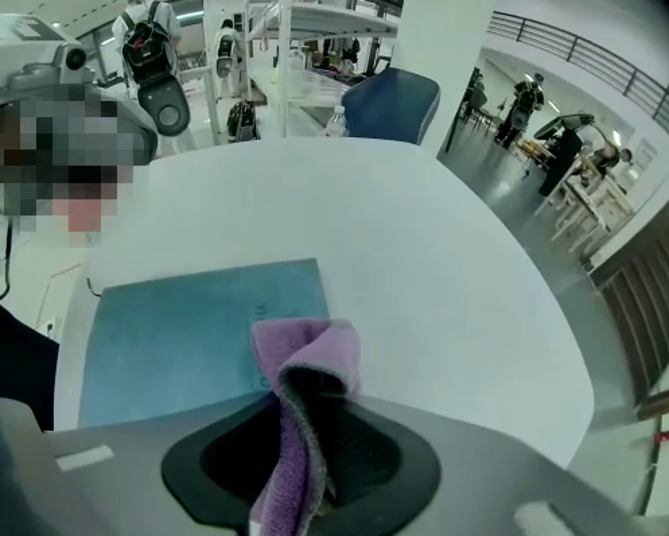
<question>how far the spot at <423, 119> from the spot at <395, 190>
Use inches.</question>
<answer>About 18.5 in, straight-line.</answer>
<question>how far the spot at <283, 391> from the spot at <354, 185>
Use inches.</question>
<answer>About 10.7 in, straight-line.</answer>
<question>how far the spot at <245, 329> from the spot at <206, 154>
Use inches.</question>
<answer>About 13.1 in, straight-line.</answer>
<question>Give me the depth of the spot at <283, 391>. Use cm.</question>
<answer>Looks like 8.8 cm.</answer>
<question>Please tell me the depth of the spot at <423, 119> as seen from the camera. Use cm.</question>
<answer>That's 55.3 cm.</answer>
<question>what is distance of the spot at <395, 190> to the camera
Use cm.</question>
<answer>Roughly 29.7 cm from the viewpoint.</answer>
